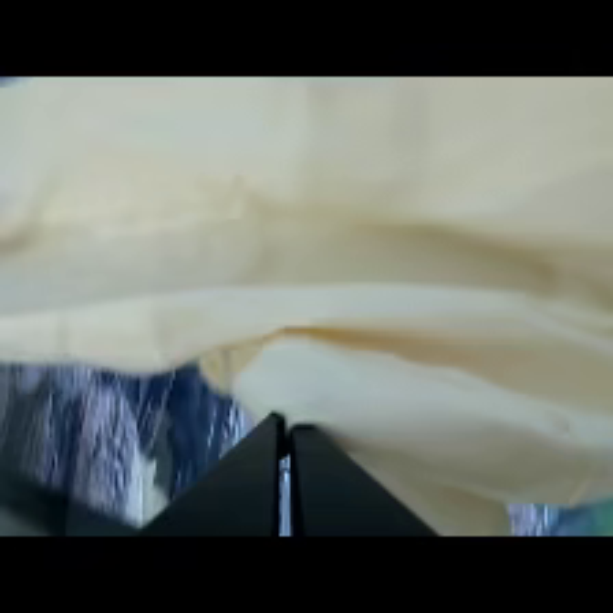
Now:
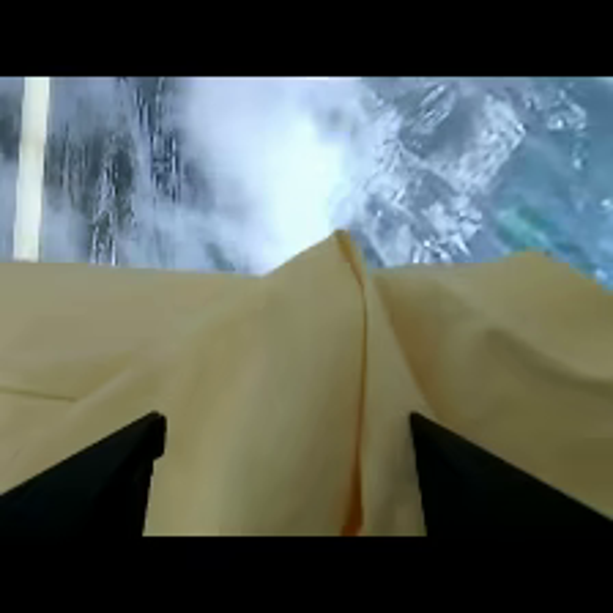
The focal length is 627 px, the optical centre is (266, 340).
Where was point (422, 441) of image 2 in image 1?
on the gripper
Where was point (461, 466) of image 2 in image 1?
on the gripper
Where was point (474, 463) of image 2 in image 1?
on the gripper
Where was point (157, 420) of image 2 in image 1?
on the gripper
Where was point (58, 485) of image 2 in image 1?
on the gripper
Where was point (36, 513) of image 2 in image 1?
on the gripper
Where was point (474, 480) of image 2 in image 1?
on the gripper
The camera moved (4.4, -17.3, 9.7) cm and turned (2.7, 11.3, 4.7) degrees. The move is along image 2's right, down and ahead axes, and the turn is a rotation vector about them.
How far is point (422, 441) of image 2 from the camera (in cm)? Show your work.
Same point in image 1: it moves with the camera, so can't triangulate
Depth by eye ≈ 15.3 cm
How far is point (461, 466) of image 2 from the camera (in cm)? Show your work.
Same point in image 1: it moves with the camera, so can't triangulate
Depth by eye ≈ 13.2 cm
